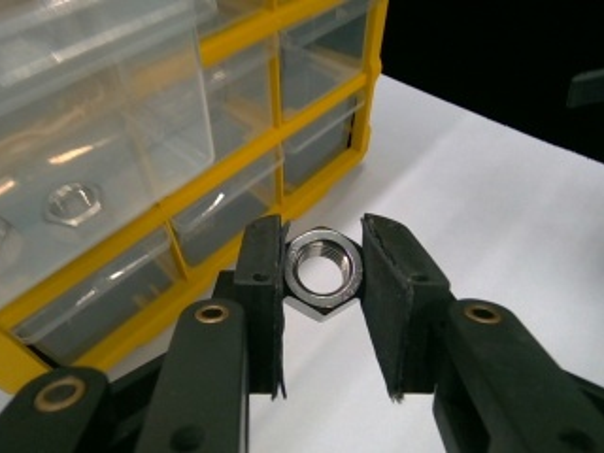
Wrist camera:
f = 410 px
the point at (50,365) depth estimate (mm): 287
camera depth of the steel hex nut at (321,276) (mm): 389
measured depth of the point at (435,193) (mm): 462
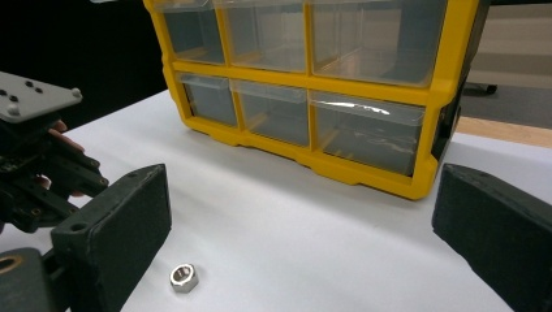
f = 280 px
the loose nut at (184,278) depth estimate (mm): 246
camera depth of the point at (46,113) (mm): 216
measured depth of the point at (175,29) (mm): 399
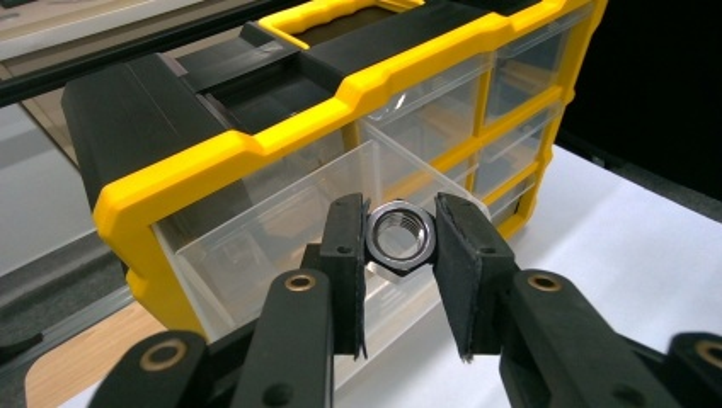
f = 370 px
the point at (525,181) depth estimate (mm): 428
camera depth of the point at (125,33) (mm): 1105
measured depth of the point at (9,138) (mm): 1078
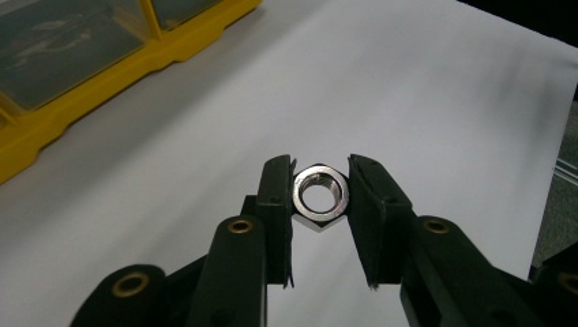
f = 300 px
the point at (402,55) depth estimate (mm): 306
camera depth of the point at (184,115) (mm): 242
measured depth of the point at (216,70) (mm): 272
